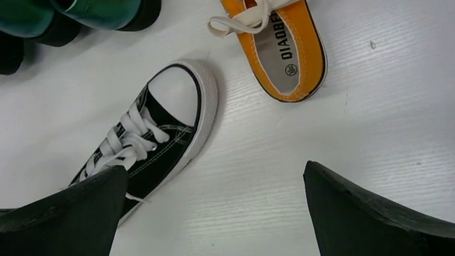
**Question:** In mm, what are the coordinates of the black sneaker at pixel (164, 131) in a camera-aligned frame (x forward, y left, z up) whose origin is the gripper's fingertip point?
**Answer:** (163, 57, 18)

